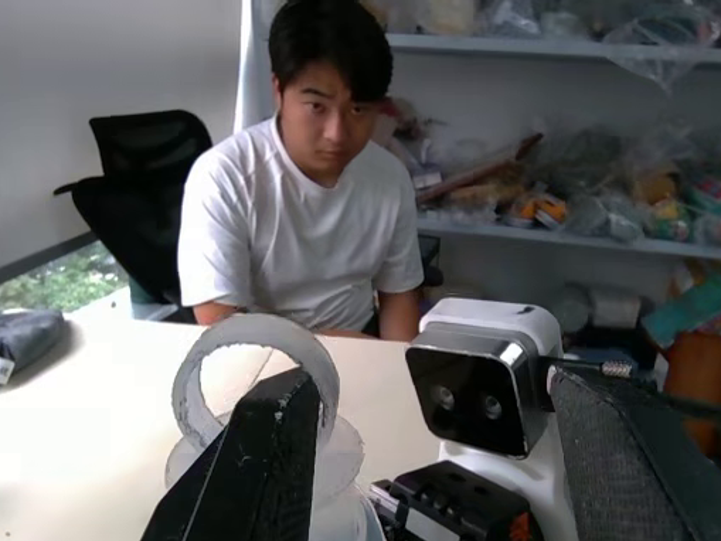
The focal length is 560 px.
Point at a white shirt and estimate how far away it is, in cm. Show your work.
Pixel: (279, 244)
Opposite edges: (184, 204), (418, 246)
Size in pixels = √((418 - 184)² + (246 - 204)²) = 238 px
Actual size ≈ 46.3 cm
Depth = focal length × actual size / size in pixels = 560 × 46.3 / 238 = 108.9 cm
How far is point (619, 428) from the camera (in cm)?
7.5
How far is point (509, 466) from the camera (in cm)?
19.8
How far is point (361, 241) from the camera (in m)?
1.079
